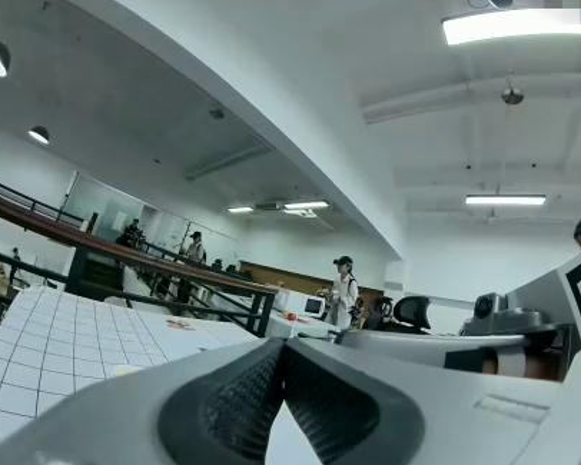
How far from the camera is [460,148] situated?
2.218m

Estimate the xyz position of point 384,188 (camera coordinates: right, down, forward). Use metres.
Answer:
(1.277, -0.600, 2.808)

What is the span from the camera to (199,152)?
3.935m

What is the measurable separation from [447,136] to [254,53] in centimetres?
231.3

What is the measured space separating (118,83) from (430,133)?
14.302 ft

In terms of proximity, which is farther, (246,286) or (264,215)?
(264,215)

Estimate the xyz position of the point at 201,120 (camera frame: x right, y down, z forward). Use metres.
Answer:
(-1.390, -1.774, 3.010)

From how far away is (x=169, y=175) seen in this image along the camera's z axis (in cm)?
460.7

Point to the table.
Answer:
(47, 346)

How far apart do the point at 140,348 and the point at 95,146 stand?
507.4 cm

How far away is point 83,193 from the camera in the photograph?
3618 mm

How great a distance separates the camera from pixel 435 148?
2382 mm

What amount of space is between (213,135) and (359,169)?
8.202 ft

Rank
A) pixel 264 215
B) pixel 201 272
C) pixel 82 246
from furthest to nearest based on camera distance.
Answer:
pixel 264 215
pixel 201 272
pixel 82 246

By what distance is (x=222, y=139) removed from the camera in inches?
134.56

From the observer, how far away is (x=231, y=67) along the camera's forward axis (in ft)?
3.459

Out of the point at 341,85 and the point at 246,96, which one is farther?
the point at 341,85

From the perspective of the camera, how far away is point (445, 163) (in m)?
2.547
